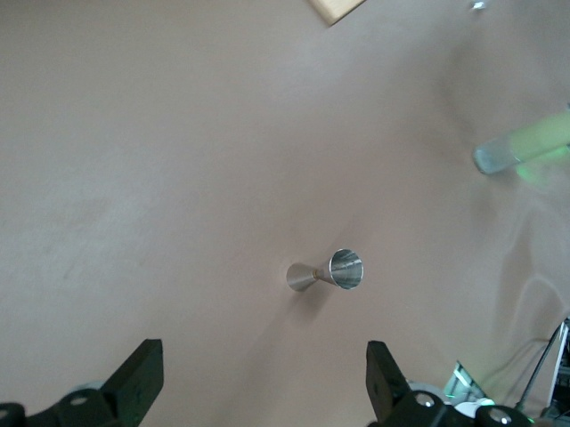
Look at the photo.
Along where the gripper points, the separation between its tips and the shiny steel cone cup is 9.5 inches.
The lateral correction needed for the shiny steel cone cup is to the right.
